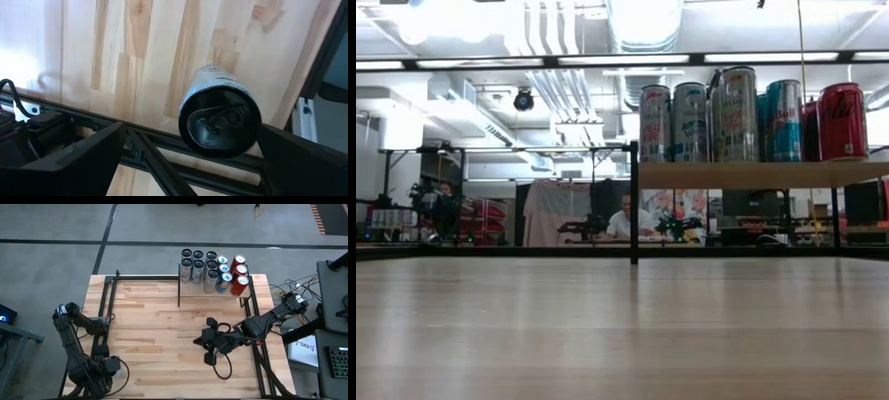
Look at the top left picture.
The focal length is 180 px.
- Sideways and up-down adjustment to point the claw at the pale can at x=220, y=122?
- Right: 2.0 cm, then up: 0.1 cm
